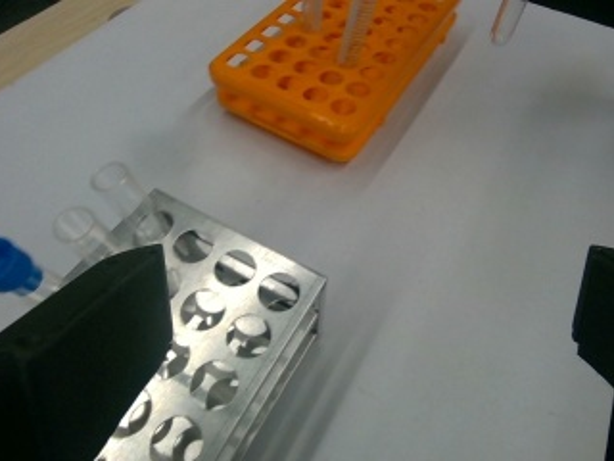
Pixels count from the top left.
camera to point (x=423, y=438) longer than camera to point (x=164, y=93)?
Answer:
No
Which is nearer to the camera, would you say: point (x=375, y=337) or point (x=476, y=139)?
Answer:
Point (x=375, y=337)
Locate the metal rack with one point.
Answer:
(x=244, y=317)
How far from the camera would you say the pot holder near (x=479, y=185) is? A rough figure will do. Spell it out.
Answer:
Not found
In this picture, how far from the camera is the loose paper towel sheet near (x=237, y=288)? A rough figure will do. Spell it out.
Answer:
Not visible
